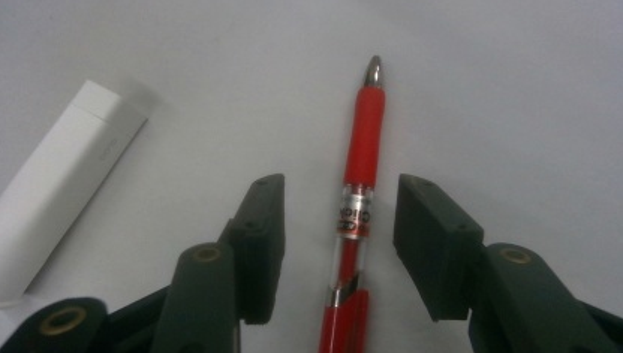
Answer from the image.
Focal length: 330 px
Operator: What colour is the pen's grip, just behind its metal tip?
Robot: Red
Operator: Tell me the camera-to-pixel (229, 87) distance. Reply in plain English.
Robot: Maybe 0.143 meters.
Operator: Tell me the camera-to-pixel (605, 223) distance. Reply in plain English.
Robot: About 0.112 meters from the camera.
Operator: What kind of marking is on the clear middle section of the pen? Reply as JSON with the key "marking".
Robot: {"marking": "printed lettering"}
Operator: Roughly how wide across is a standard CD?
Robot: About 12 centimetres
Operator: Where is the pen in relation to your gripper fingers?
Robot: The pen is lying between your two gripper fingers.
